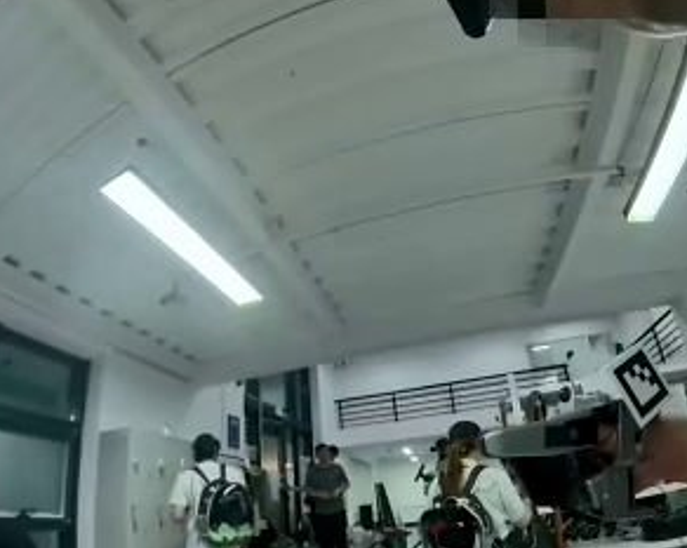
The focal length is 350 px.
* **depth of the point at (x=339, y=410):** 5.30 m
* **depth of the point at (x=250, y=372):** 3.80 m
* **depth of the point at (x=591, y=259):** 2.96 m
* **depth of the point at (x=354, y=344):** 3.61 m
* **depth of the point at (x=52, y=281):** 2.46 m
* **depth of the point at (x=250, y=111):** 1.77 m
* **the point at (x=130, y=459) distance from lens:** 2.25 m
